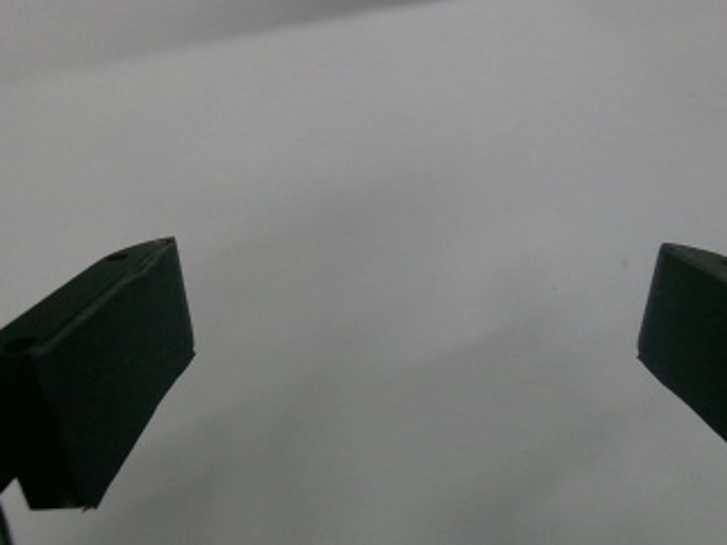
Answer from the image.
1. How distant is the point at (659,182) from the point at (139,55)? Use cm. Round it.
20 centimetres
2. depth of the point at (489,278)
Use cm. Round it.
15 centimetres
3. Please verify whether the lens is less than 6.9 centimetres from the point at (437,205).
no
4. When you look at this photo, can you tell me which of the two, the point at (341,225) or the point at (400,126), is positioned farther away from the camera that took it?
the point at (400,126)
